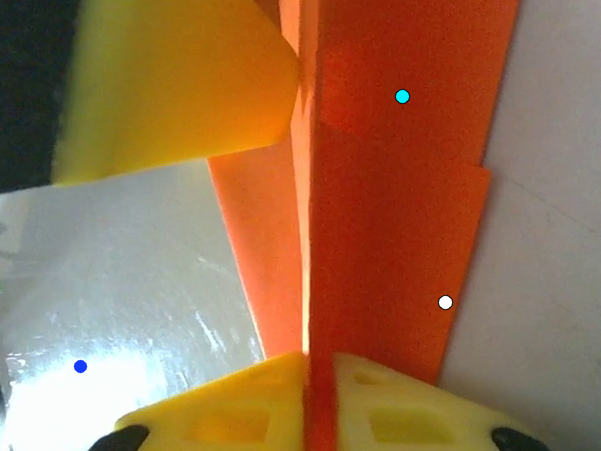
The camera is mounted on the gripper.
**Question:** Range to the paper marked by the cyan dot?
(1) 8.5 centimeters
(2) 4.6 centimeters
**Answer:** (1)

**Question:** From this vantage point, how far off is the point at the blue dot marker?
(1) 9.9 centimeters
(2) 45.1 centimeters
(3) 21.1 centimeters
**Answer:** (3)

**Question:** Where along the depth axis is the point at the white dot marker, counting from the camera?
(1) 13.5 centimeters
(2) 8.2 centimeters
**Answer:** (2)

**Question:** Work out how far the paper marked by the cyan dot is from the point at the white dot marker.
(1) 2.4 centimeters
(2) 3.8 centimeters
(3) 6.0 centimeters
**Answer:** (2)

